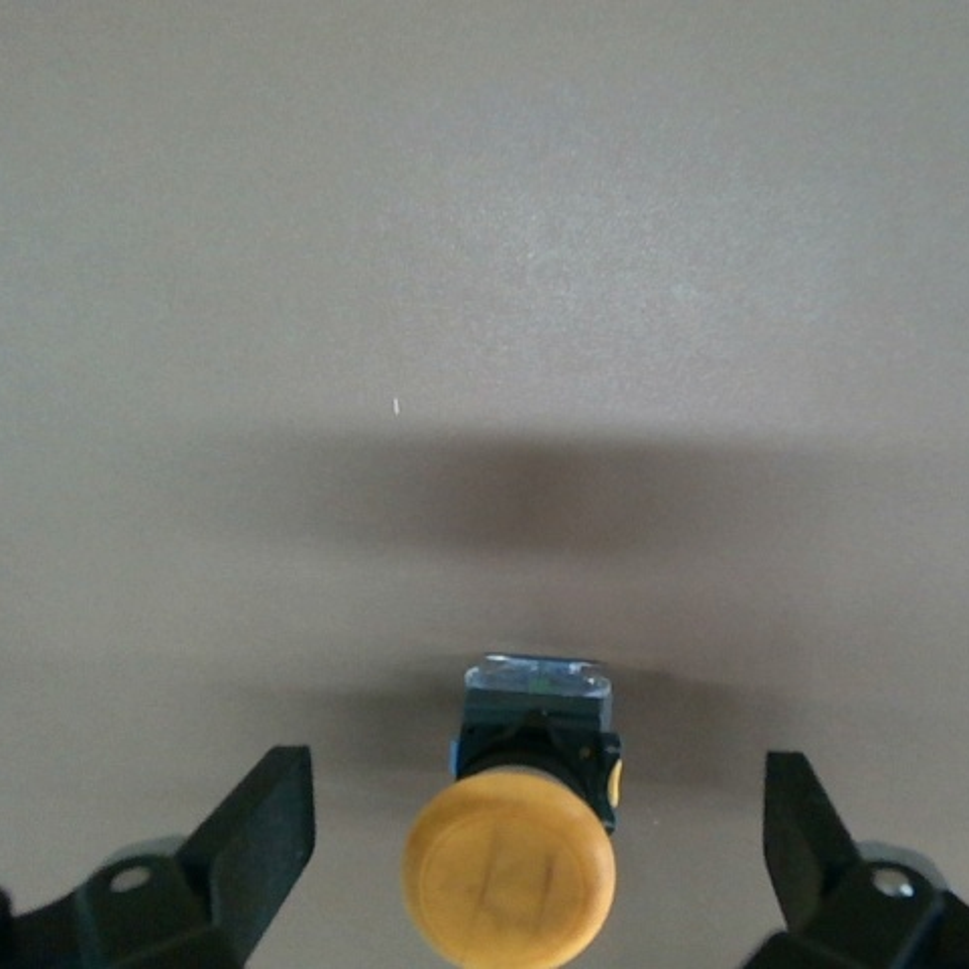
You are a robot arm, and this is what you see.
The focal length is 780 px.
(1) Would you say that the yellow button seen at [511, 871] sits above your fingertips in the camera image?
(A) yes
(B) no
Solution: B
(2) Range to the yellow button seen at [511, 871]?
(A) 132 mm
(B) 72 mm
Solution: A
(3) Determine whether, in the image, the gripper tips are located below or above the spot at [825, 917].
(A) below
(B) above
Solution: B
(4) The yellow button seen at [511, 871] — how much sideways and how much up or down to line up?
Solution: Left by 4 mm / down by 2 mm
